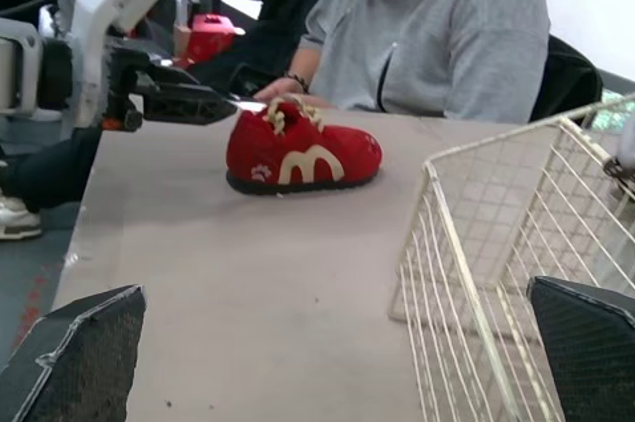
- How wide do my fingers need to spread to hold the red shoe at (x=283, y=153)?
Options: 4.0cm | 1.2cm | 7.3cm | 2.2cm
- 7.3cm
- What size is the red shoe at (x=283, y=153) along its longest edge?
Options: 13.1cm | 56.0cm | 6.3cm | 27.0cm
- 13.1cm
